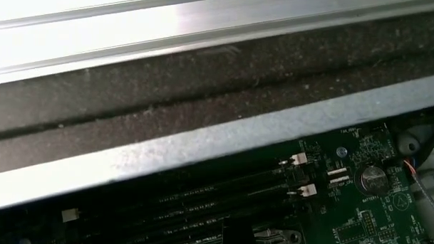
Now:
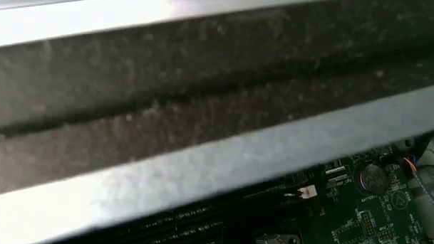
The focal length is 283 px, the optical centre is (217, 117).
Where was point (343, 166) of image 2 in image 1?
[345, 168]
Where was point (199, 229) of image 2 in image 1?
[207, 222]
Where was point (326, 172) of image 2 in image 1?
[327, 173]
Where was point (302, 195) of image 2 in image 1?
[303, 194]
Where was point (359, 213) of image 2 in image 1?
[360, 213]
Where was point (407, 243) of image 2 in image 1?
[408, 243]
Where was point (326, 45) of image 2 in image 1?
[265, 69]
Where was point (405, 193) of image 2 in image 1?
[406, 195]
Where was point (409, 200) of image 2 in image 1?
[410, 202]
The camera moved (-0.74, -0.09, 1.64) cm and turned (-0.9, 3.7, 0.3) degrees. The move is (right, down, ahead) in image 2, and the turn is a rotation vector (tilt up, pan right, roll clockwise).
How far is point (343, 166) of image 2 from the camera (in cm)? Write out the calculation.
Match in image 1: (345, 168)
Lens distortion: small
Corrected for the turn = (345, 168) rotated by (0.9, -3.7, -0.3) degrees = (324, 162)
Parallax in x = 324 − 343 = -19 px
Pixels from centre = 324 − 217 = 107 px
Depth = (focal length × move right − pixels from centre × move ahead) / parallax = (283 × (-0.74) − 107 × 1.64) / (-19) = (-209.42 − 175.48) / (-19) = -384.9 / (-19) = 20.3 cm
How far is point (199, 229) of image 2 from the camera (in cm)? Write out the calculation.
Match in image 1: (207, 222)
Lens distortion: small
Corrected for the turn = (207, 222) rotated by (0.9, -3.7, -0.3) degrees = (189, 218)
Parallax in y = 218 − 229 = -11 px
Pixels from centre = 218 − 117 = 101 px
Depth = (focal length × move down − pixels from centre × move ahead) / parallax = (283 × (-0.09) − 101 × 1.64) / (-11) = (-25.47 − 165.64) / (-11) = -191.11 / (-11) = 17.4 cm
